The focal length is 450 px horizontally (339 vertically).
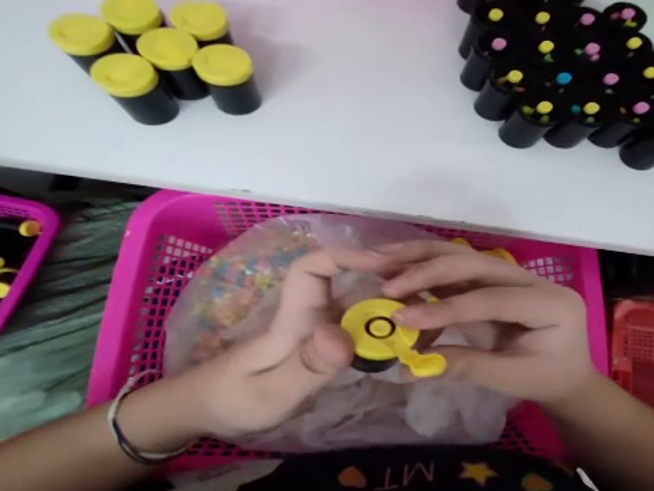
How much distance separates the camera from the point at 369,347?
172 millimetres

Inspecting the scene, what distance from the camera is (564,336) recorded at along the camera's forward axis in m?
0.186

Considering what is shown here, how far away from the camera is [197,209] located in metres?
0.361

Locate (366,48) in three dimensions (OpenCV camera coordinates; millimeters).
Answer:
(30, -184, 322)

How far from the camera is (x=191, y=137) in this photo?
0.998ft

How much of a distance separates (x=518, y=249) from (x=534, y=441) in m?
0.207

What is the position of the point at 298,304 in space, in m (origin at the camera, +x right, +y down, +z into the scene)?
(-0.011, 0.033, 0.193)

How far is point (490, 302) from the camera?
176 mm

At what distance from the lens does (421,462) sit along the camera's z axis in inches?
9.98

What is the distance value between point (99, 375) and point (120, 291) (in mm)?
72

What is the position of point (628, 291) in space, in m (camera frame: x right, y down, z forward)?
(0.646, 0.129, 0.863)

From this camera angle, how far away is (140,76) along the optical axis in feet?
0.880

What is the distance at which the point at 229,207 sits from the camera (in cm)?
36.6

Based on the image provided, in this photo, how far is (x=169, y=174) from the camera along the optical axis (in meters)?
0.300
